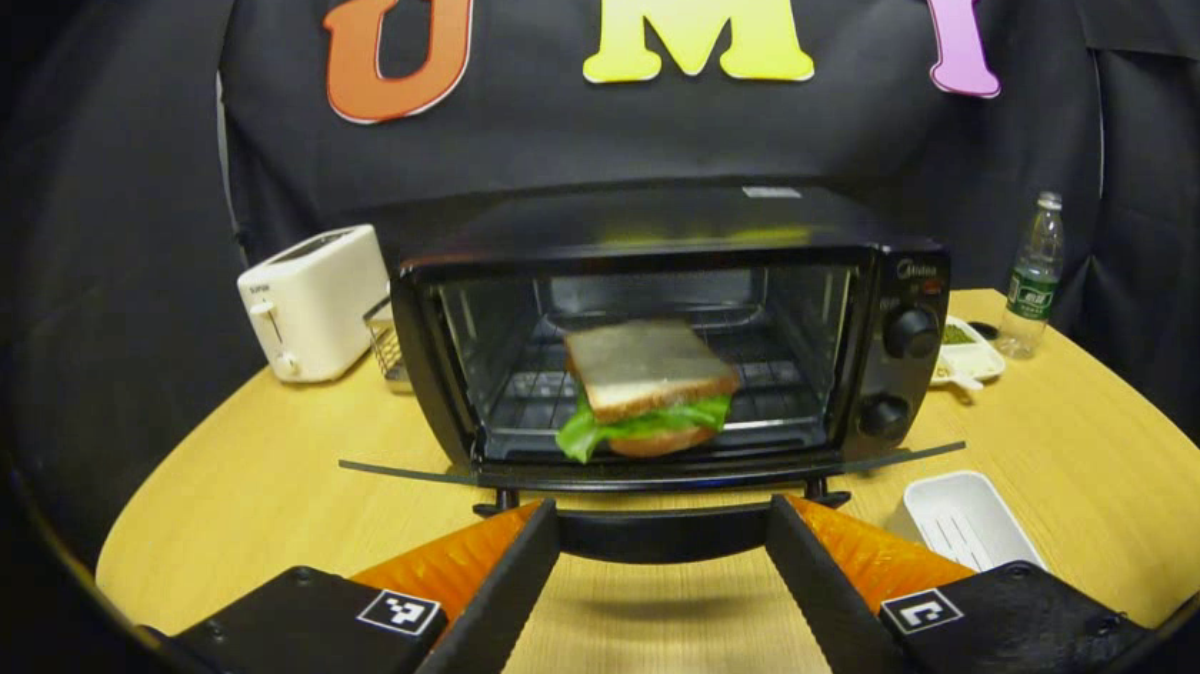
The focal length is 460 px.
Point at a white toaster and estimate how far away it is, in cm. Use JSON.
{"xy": [315, 289], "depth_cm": 38.8}
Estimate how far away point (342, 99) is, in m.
0.508
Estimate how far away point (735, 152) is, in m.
0.597
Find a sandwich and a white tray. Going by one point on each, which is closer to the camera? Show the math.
Sandwich: at (657, 384), depth ≈ 27.0 cm
White tray: at (956, 517), depth ≈ 23.0 cm
Comparison: 23.0 < 27.0
Closer to the camera: white tray
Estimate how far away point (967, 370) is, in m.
0.381
